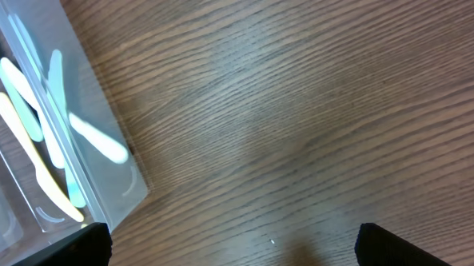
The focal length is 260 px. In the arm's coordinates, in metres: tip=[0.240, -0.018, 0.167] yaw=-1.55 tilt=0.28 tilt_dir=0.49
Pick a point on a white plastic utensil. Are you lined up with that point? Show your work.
White plastic utensil: pixel (3, 105)
Going straight down, the gripper lands at: (252, 146)
Gap right in the picture ~ -0.285 m
Gap up in the picture ~ 0.040 m
Picture right, in the arm's axes = (cos(yaw), sin(yaw)) = (cos(-1.55), sin(-1.55)) = (0.021, -1.000)
Picture up, in the arm's axes = (-sin(yaw), cos(yaw)) = (1.000, 0.021)
Move = gap right * picture right + gap up * picture up = -0.285 * (0.021, -1.000) + 0.040 * (1.000, 0.021) = (0.034, 0.286) m
New position = tip + move = (0.240, -0.018) + (0.034, 0.286) = (0.274, 0.268) m
Distance to move = sqrt(0.034**2 + 0.286**2) = 0.288 m
Lined up (within 0.02 m)? 0.288 >= 0.02, so no
